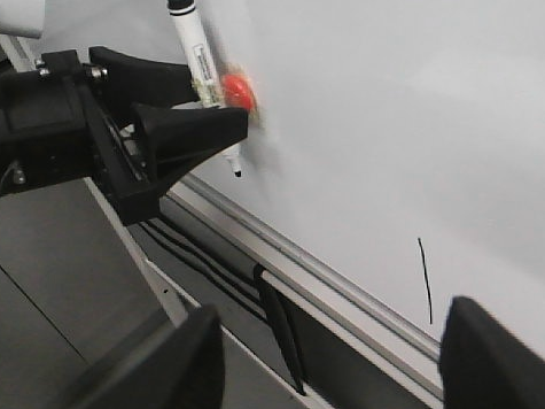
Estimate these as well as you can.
Input: Is nudging the marker seen at (183, 8) to the right in the camera frame the way to close the gap between it and the gripper?
Output: Yes
Input: If the robot was trying to centre the marker seen at (183, 8), did its aim overshoot to the left?
Output: No
Input: Which of the image's two halves, left or right, should you print if you want the part of the whiteboard seen at (475, 91) out of the print?
Output: Left
